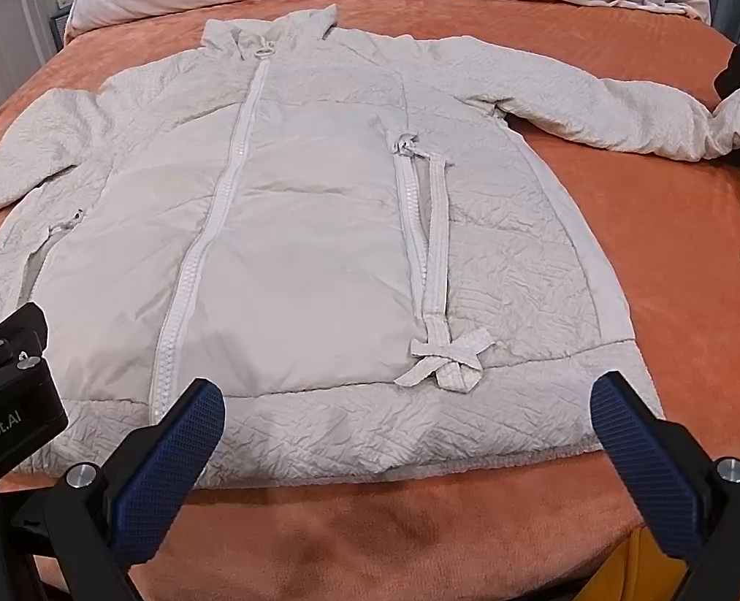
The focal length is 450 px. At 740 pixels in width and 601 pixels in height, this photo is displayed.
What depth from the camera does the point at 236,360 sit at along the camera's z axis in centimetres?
21.7

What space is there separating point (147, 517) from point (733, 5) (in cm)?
194.0

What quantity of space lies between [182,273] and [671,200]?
16.62 inches

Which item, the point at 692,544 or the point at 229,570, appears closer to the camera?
the point at 692,544

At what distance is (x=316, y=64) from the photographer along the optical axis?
49.7 centimetres

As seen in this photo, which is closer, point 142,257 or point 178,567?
point 178,567

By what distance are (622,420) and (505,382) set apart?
12.3cm

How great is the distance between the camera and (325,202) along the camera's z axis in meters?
0.30

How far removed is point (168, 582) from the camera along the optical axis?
197 millimetres

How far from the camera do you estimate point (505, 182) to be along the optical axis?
310 mm

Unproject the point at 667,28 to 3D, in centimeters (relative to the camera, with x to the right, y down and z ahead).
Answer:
(67.9, -60.5, 71.9)

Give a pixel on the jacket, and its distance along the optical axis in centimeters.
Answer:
(274,240), 27.5 centimeters

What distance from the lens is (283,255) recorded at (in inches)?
10.45

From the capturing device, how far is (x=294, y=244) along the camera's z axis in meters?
0.27

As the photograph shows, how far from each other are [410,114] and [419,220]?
0.501 ft

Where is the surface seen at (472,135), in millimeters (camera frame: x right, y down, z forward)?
(88, -143, 365)

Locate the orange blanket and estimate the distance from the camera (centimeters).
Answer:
(660, 226), 33.1 centimeters

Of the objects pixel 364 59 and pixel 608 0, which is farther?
pixel 608 0

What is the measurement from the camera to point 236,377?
0.21 metres
